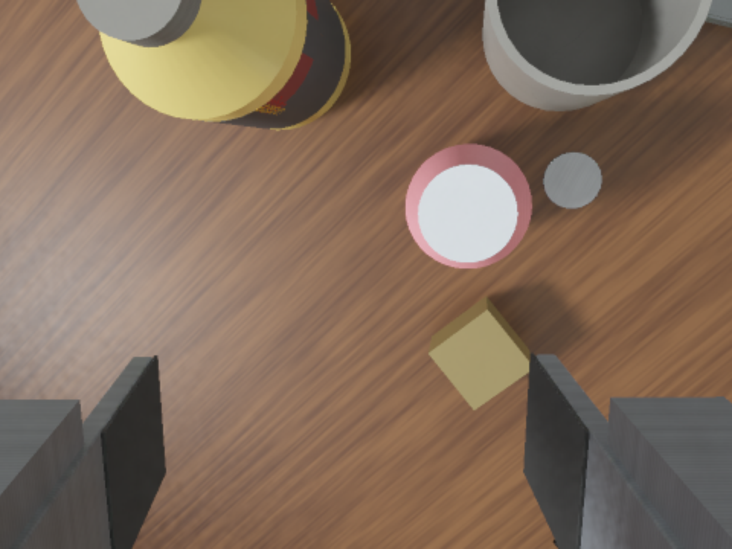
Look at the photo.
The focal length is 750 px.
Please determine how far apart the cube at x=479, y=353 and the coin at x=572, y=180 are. approximately 8.4 centimetres
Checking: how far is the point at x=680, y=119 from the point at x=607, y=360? approximately 10.7 centimetres
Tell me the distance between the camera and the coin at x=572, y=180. approximately 32.7 centimetres
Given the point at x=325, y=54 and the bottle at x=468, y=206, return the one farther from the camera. the point at x=325, y=54
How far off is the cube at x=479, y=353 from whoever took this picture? approximately 31.5 centimetres
